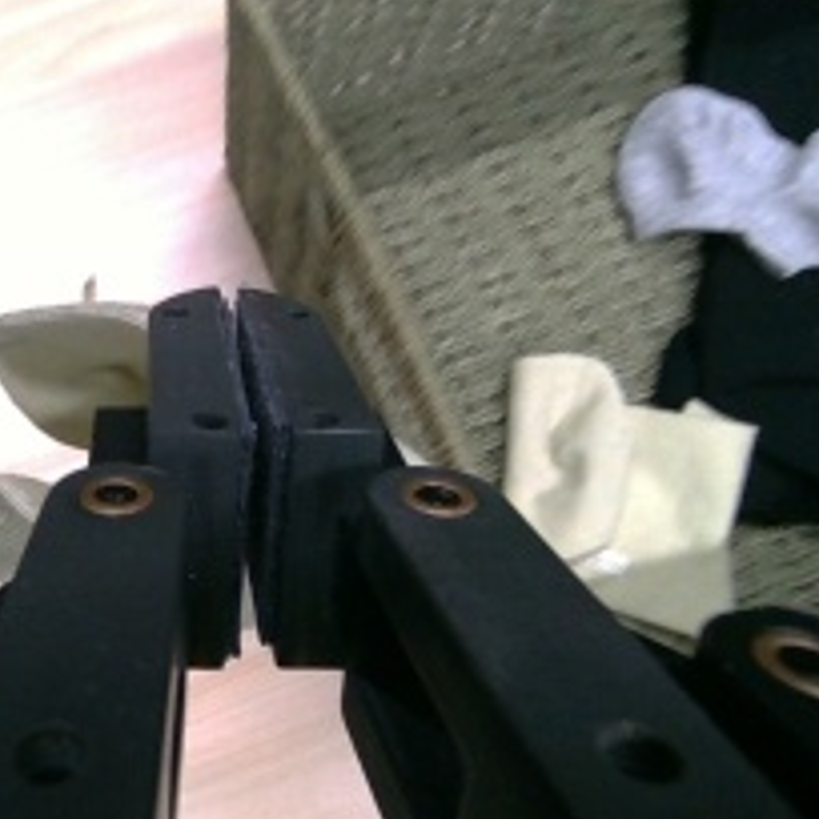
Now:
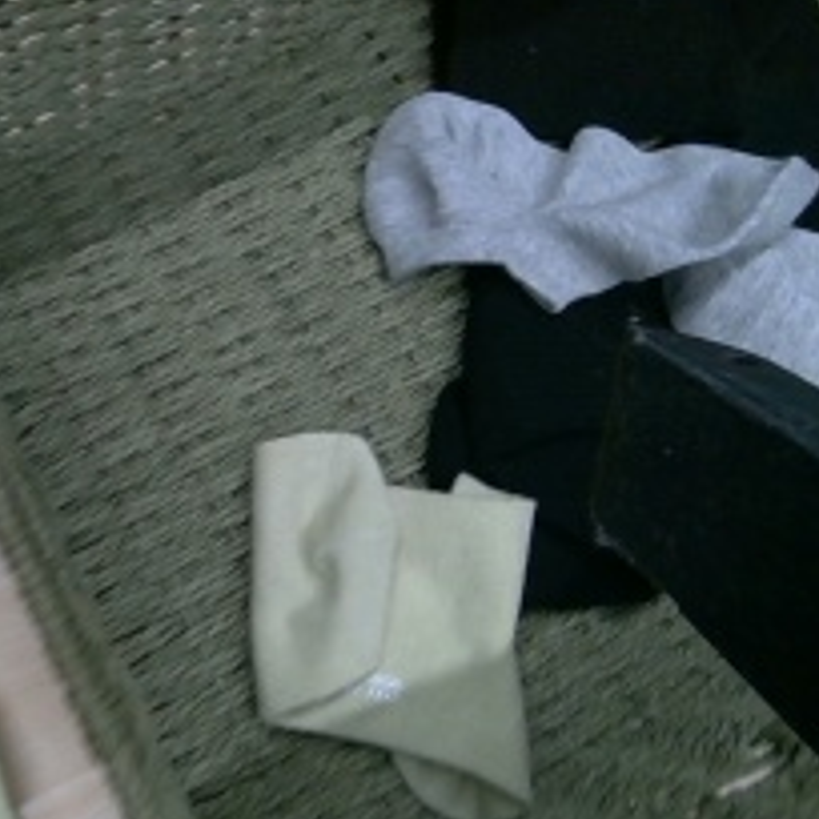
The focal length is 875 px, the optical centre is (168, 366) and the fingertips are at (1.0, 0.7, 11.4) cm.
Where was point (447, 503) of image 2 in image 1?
[678, 421]
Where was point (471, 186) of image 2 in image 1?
[720, 167]
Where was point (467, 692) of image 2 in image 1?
[685, 573]
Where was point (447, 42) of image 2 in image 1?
[702, 46]
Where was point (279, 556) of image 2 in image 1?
[532, 447]
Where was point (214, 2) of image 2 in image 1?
out of view
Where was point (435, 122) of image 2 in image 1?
[693, 111]
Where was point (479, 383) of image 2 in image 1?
[710, 330]
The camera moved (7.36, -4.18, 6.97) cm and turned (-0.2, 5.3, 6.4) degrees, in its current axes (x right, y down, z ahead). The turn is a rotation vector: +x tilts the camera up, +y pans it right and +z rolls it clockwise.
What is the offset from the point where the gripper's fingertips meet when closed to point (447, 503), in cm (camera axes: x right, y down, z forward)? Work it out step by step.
Same point in image 1: (678, 421)
Lens distortion: small
Without the rotation = (678, 421) rotated by (0.2, -5.3, -6.4) degrees = (578, 365)
Disparity in y = 365 - 503 = -138 px
Pixels from centre = 365 - 366 = -1 px
Depth = (focal length · move down - pixels from centre · move ahead) / disparity = (875 · (-4.18) - (-1) · 6.97) / (-138) = (-3657.5 - (-6.97)) / (-138) = -3650.53 / (-138) = 26.5 cm
Right of the camera = (x - centre x) · depth / focal length = (447 - 168) · 26.5 / 875 = 8.4 cm
Down from the camera = (y - centre y) · depth / focal length = (503 - 366) · 26.5 / 875 = 4.1 cm
From the fingertips = (right, down, depth) - fingertips = (8.4, 4.1, 26.5) - (1.0, 0.7, 11.4) = (7.4, 3.4, 15.1) cm
Would the fingertips close on that exact spot? no
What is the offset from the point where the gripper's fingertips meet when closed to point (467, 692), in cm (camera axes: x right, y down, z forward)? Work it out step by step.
Same point in image 1: (685, 573)
Lens distortion: small
Without the rotation = (685, 573) rotated by (0.2, -5.3, -6.4) degrees = (599, 508)
Disparity in y = 508 - 692 = -184 px
Pixels from centre = 508 - 366 = 142 px
Depth = (focal length · move down - pixels from centre · move ahead) / disparity = (875 · (-4.18) - 142 · 6.97) / (-184) = (-3657.5 - 989.74) / (-184) = -4647.24 / (-184) = 25.3 cm
Right of the camera = (x - centre x) · depth / focal length = (467 - 168) · 25.3 / 875 = 8.6 cm
Down from the camera = (y - centre y) · depth / focal length = (692 - 366) · 25.3 / 875 = 9.4 cm
From the fingertips = (right, down, depth) - fingertips = (8.6, 9.4, 25.3) - (1.0, 0.7, 11.4) = (7.6, 8.7, 13.9) cm
Would the fingertips close on that exact spot? no
